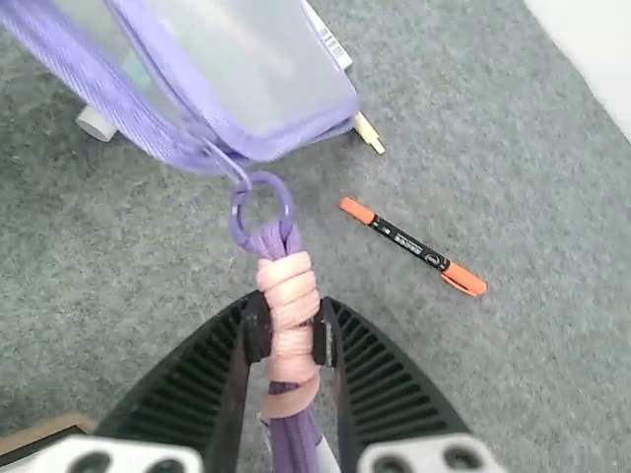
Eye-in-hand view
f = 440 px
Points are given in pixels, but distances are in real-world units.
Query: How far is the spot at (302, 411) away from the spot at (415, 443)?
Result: 5.3cm
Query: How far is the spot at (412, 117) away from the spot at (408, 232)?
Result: 9.5cm
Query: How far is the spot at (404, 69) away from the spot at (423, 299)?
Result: 18.8cm
